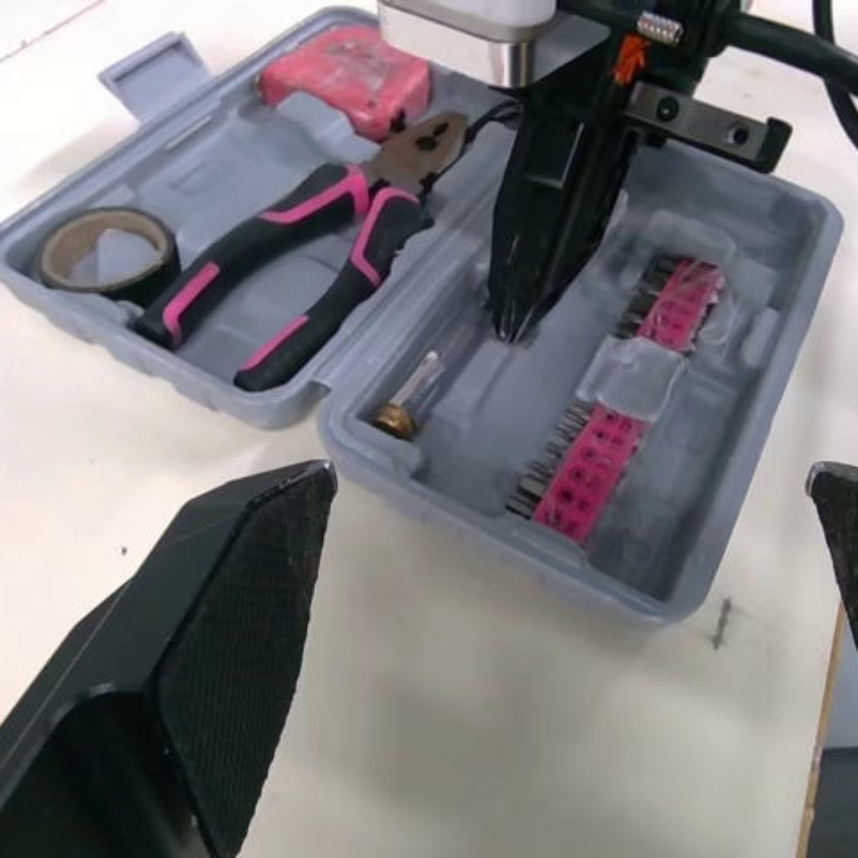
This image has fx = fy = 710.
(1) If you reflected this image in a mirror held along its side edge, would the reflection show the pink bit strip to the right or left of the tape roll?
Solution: left
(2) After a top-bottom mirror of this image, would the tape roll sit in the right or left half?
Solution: left
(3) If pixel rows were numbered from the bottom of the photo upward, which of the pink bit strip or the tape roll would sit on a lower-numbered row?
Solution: the pink bit strip
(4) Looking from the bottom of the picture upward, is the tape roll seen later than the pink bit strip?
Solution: yes
